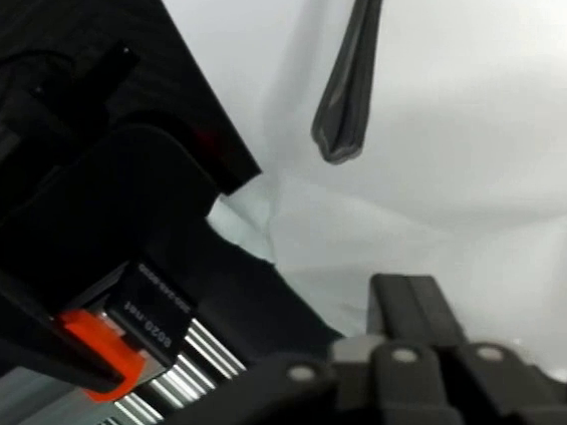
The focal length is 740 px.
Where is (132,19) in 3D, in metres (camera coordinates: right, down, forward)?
(-0.216, -0.277, 1.063)

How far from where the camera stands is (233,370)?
12.82 inches

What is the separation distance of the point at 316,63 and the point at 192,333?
0.129 meters

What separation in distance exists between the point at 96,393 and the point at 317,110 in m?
0.147

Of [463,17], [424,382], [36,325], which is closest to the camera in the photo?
[424,382]

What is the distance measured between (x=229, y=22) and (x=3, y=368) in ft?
0.577

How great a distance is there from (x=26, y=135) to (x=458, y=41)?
8.01 inches

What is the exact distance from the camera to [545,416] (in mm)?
102

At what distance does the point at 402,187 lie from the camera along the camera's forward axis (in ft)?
0.925

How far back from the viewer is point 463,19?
247mm

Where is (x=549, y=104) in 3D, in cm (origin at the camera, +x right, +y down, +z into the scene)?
(9.1, -3.7, 25.8)

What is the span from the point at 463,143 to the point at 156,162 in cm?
11.8

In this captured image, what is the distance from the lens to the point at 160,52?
1.085 m

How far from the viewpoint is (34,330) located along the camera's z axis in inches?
10.67

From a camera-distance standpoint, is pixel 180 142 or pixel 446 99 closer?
pixel 446 99

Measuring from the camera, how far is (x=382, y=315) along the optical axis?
0.487 feet

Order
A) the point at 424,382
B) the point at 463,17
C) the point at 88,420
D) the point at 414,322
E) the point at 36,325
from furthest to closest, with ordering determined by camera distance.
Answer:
1. the point at 88,420
2. the point at 36,325
3. the point at 463,17
4. the point at 414,322
5. the point at 424,382

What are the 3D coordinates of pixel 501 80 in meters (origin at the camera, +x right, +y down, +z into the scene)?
(0.074, -0.045, 0.256)

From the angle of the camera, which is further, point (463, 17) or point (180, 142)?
point (180, 142)

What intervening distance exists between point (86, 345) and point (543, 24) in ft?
0.656

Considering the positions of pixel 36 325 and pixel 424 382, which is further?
pixel 36 325

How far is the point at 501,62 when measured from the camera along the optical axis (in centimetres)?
25.3

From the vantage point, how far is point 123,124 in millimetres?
287
